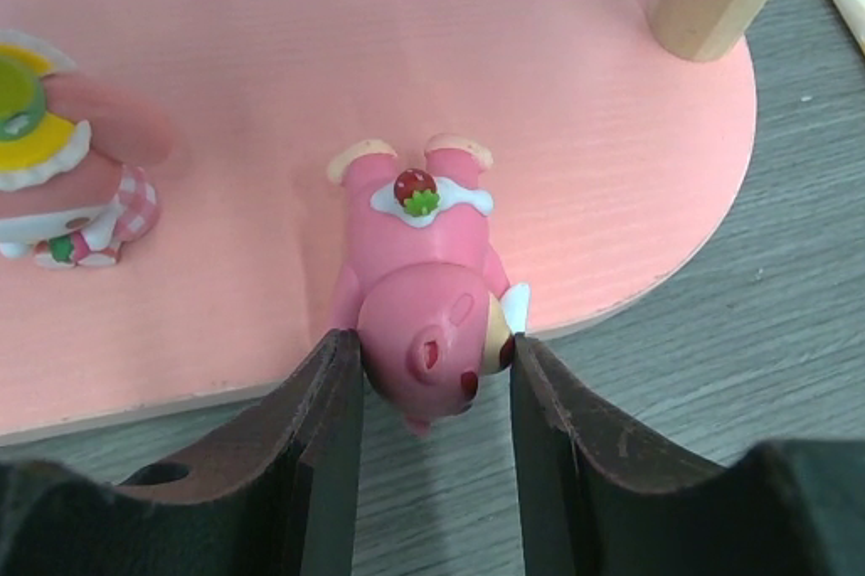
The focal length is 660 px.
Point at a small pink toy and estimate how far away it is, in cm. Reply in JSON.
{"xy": [426, 295], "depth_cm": 13.5}
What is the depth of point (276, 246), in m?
0.17
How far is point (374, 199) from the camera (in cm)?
15.0
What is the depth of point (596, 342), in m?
0.20
